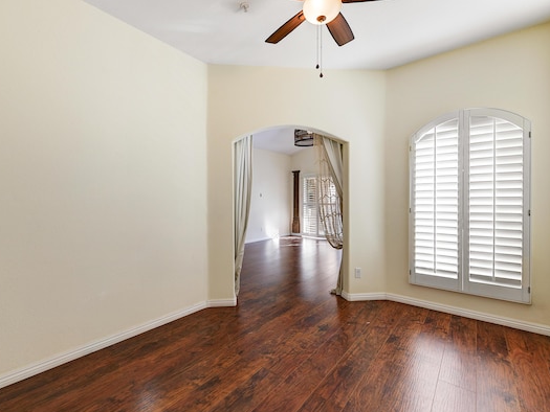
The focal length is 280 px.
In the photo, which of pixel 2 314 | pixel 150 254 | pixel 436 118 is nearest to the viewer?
pixel 2 314

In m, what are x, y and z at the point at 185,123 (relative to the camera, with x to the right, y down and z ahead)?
(-1.04, -0.95, 3.11)

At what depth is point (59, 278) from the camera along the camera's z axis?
2081mm

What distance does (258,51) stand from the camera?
3053 millimetres

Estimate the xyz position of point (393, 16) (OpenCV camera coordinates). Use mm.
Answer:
(1037, -1694, 2561)

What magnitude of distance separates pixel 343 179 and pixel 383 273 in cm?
133

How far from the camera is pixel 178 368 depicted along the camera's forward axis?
6.97ft

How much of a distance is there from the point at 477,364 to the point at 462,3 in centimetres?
295

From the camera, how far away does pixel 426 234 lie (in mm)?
3395

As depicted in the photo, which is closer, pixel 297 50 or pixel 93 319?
pixel 93 319

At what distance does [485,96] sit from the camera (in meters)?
3.05

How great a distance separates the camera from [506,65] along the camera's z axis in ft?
9.71

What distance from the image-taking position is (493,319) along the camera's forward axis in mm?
3101

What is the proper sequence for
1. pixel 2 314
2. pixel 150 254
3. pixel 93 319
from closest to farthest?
pixel 2 314
pixel 93 319
pixel 150 254

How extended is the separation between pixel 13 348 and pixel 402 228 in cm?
394

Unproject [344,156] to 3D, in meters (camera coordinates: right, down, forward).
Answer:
(0.88, -0.65, 3.71)

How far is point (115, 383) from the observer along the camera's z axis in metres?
1.92

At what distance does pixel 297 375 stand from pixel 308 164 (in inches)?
341

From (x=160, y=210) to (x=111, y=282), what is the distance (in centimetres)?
84

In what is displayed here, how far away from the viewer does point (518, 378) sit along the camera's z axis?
2172 millimetres

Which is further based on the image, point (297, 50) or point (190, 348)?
point (297, 50)

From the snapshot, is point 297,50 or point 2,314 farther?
point 297,50

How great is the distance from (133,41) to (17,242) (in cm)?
207
